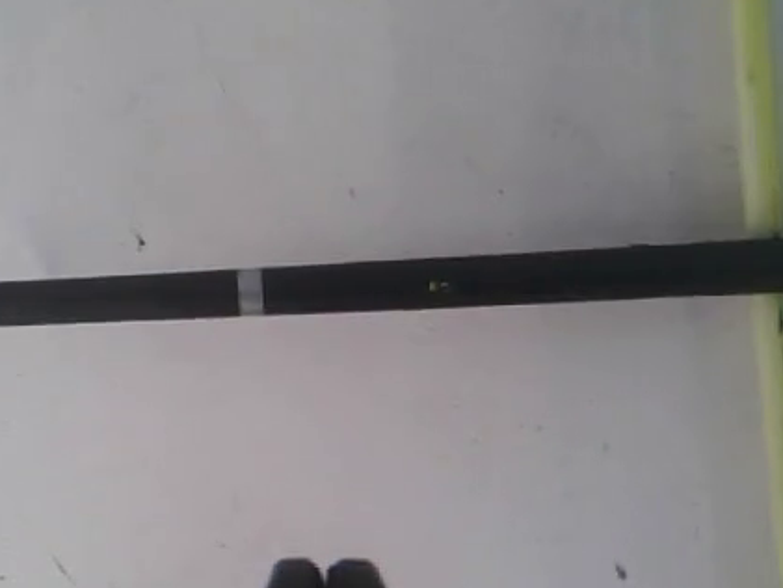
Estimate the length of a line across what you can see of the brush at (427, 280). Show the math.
Real span ≈ 1.0 cm
Opposite edges: (426, 259), (429, 309)
Span in the image = √((429 - 426)² + (309 - 259)²) = 50 px
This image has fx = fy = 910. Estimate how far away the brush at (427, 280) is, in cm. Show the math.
Depth = focal length · real span / span in the image = 910 · 1.0 / 50 = 18.2 cm
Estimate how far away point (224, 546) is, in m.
0.23
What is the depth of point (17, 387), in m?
0.21
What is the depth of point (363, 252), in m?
0.21
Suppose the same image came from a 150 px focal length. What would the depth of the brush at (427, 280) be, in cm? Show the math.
Depth = focal length · real span / span in the image = 150 · 1.0 / 50 = 3.0 cm
